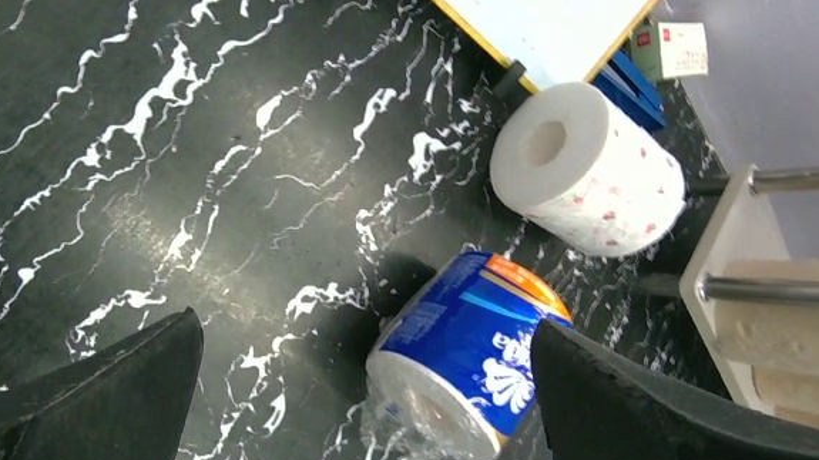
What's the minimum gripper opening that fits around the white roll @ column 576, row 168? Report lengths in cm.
10.0 cm

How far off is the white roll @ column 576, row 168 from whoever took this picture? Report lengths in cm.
39.7 cm

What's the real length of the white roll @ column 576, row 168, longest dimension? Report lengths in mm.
153 mm

